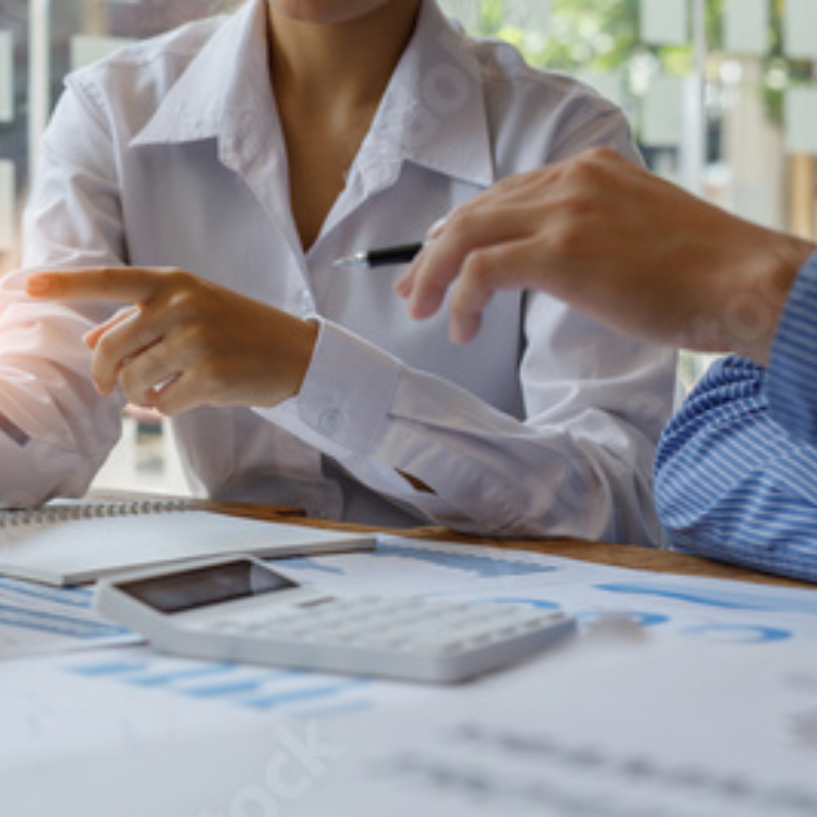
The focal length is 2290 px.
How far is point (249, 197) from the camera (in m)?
1.355
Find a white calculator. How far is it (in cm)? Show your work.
Location: (322, 625)
Endpoints: (96, 601), (573, 631)
Apparent size = sqrt((573 - 96)^2 + (631 - 601)^2) = 478 px
Real size ≈ 16.2 cm
Distance from the camera = focal length * real size / apparent size = 2290 * 16.2 / 478 = 77.6 cm
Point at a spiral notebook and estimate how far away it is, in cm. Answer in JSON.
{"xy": [99, 537], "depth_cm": 100.9}
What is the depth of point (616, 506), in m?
1.138
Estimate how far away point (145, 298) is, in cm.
105.1
